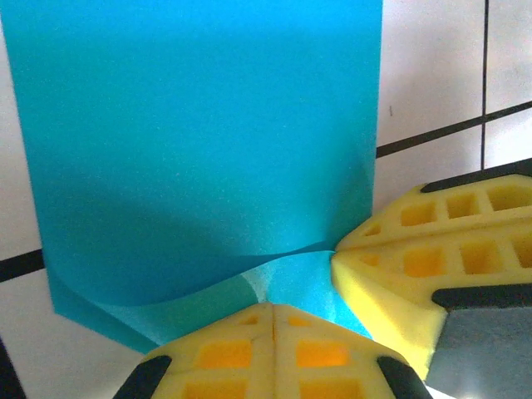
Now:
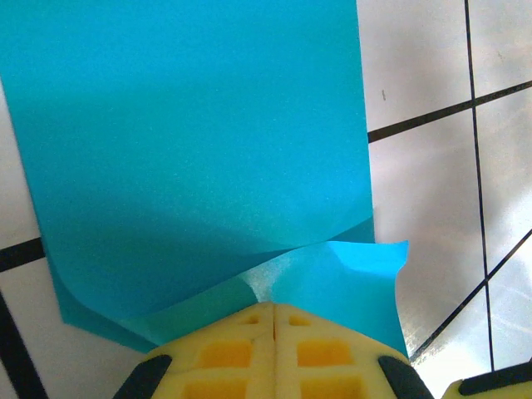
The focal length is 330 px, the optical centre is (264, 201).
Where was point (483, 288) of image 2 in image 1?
hidden
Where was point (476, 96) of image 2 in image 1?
[487, 112]
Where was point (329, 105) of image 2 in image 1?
[335, 122]
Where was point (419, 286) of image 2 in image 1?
hidden
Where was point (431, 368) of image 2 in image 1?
hidden
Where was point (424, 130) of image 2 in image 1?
[429, 146]
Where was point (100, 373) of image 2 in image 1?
[97, 371]
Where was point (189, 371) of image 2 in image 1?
on the gripper
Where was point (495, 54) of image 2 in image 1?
[512, 69]
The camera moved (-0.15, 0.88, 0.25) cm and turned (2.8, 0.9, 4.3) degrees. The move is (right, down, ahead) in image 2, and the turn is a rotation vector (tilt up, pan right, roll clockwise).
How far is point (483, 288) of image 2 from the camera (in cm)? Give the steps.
Match in image 1: hidden, so can't triangulate
Depth by eye ≈ 18.7 cm
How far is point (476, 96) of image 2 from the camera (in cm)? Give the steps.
Match in image 1: (487, 112)
Lens distortion: small
Without the rotation = (487, 112) rotated by (-2.8, -0.9, -4.3) degrees = (470, 114)
Disparity in y = 114 - 96 = 18 px
Pixels from centre = 114 - 201 = -87 px
Depth = (focal length · move down - pixels from centre · move ahead) / disparity = (330 · 0.88 - (-87) · 0.25) / 18 = (290.4 - (-21.75)) / 18 = 312.15 / 18 = 17.3 cm
